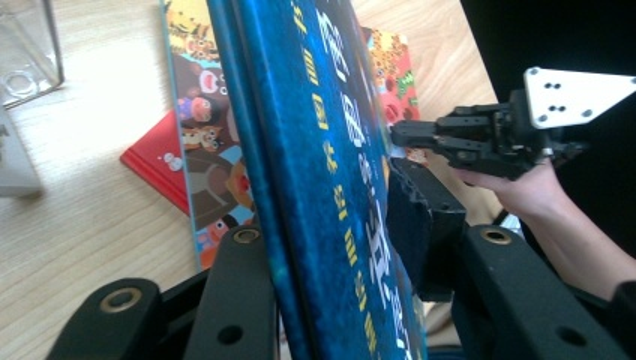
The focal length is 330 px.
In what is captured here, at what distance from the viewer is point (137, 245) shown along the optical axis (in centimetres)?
21.4

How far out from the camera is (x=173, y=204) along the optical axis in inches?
9.02

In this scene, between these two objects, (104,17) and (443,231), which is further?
(104,17)

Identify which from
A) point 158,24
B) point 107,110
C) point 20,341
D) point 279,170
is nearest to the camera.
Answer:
point 279,170

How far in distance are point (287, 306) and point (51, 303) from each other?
0.199m

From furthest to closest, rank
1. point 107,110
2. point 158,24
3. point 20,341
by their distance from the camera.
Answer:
point 158,24
point 107,110
point 20,341

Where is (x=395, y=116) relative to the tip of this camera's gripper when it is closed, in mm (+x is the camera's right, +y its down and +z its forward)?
(71, -69, 230)

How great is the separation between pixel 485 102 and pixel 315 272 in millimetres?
516

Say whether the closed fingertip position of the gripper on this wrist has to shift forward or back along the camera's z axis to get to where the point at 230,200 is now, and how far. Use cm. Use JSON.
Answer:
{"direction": "forward", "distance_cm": 12.0}

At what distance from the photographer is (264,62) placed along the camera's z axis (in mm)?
61

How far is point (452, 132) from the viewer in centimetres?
31.8

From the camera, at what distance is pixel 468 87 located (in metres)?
0.468

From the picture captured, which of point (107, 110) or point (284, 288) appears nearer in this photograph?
point (284, 288)

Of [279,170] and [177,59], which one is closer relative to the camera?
[279,170]

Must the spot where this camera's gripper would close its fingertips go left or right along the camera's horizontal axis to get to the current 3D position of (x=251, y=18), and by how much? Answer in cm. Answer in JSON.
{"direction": "left", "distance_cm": 2.2}

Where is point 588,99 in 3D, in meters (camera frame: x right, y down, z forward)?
(0.207, -0.061, 0.246)

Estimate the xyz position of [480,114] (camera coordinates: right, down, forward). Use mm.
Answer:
(158, -64, 315)

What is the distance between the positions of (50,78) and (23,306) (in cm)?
13.3

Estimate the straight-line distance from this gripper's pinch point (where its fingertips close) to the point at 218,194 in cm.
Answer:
14.1

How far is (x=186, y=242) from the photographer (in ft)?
0.759

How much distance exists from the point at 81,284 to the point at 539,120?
1.134 ft

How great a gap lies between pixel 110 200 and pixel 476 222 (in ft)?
1.381

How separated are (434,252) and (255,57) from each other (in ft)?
0.200

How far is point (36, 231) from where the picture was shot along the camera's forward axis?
0.611 feet

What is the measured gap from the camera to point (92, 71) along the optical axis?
21.0 centimetres

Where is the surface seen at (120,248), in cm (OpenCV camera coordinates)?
(-12.7, 4.4, 20.8)

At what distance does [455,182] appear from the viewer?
16.60 inches
